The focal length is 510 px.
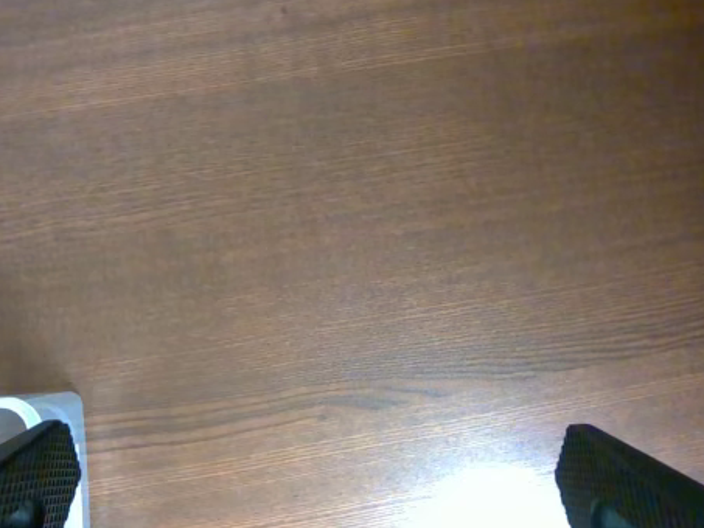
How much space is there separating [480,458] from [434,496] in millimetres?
47

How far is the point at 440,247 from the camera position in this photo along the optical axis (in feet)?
1.38

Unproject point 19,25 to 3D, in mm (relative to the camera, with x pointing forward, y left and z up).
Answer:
(390, 273, 196)

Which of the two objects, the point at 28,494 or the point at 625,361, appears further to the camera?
the point at 625,361

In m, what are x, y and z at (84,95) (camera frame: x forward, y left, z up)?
(0.392, 0.217, 0.137)

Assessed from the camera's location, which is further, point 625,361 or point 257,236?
point 625,361

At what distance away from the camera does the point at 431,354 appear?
0.41 m

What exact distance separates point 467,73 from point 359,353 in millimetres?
255

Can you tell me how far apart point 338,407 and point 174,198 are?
0.691 ft

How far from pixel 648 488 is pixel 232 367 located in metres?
0.34

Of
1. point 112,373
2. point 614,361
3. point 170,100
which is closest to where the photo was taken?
point 112,373

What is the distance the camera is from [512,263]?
0.43m

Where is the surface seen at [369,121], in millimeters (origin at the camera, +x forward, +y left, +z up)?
(423, -13, 119)

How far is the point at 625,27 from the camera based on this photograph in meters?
0.47

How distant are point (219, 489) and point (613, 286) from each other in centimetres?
35.9

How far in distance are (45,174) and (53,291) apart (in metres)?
0.09

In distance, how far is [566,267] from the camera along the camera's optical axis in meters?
0.43

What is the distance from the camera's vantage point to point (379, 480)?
0.39 meters

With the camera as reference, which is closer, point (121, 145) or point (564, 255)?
point (121, 145)

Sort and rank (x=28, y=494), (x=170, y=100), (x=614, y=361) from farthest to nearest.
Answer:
(x=614, y=361) > (x=170, y=100) > (x=28, y=494)

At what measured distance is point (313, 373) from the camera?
1.296 feet

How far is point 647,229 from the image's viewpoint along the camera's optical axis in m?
0.45

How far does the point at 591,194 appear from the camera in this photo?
445 mm
